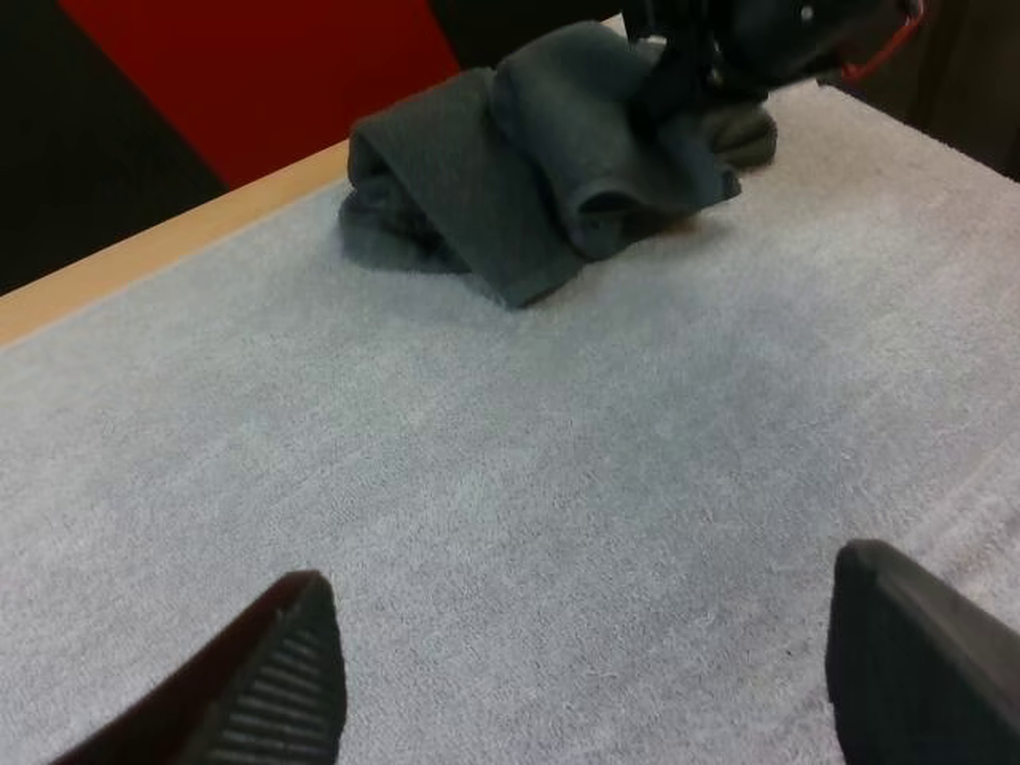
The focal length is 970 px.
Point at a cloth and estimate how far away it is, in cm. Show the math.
Pixel: (486, 174)
Endpoints: (502, 63), (595, 259)
Span in the image = √((595 - 502)² + (259 - 63)²) = 217 px
Physical span ≈ 11.6 cm
Distance = focal length · physical span / span in the image = 970 · 11.6 / 217 = 51.9 cm
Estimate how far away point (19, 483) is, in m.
0.462
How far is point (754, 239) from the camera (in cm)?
55.0
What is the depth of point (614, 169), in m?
0.510
